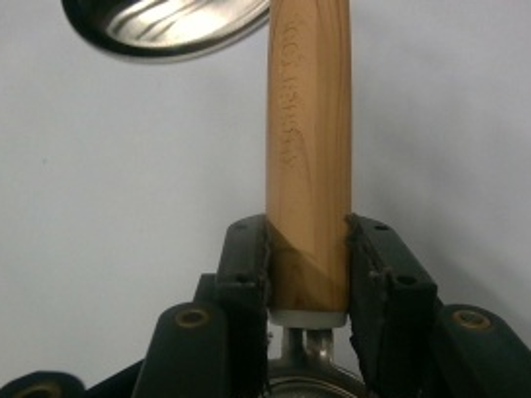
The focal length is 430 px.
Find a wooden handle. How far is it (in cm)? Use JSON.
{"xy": [309, 51], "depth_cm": 10.7}
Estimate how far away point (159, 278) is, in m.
0.178
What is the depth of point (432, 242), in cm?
16.1
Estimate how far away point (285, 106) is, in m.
0.107
